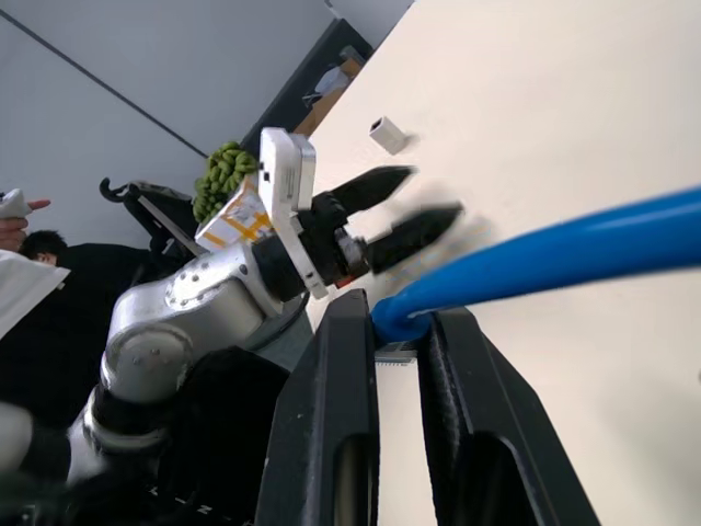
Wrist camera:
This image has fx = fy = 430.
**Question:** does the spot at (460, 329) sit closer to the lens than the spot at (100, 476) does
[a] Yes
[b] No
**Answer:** a

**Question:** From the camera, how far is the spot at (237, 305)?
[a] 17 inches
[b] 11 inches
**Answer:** b

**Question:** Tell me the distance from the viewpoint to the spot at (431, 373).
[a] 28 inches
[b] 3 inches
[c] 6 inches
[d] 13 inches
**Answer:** b

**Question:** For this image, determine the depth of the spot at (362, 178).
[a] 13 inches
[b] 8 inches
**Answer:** a

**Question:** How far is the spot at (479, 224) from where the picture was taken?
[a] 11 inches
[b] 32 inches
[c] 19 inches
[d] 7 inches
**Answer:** a

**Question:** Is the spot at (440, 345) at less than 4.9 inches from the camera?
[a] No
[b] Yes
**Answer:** b

